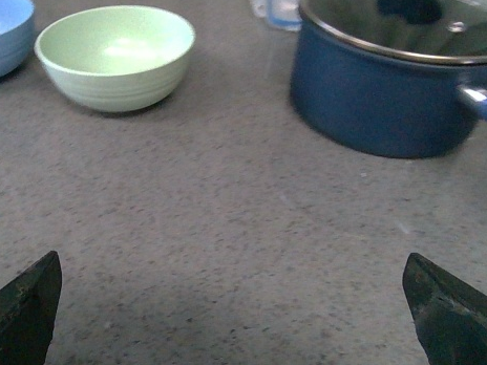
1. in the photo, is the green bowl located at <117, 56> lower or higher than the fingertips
Higher.
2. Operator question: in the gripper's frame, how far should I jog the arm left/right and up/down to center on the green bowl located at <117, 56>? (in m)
Left by 0.080 meters, down by 0.038 meters.
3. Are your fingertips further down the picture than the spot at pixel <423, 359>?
No.
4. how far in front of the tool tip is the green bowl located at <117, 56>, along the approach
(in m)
0.333 meters.
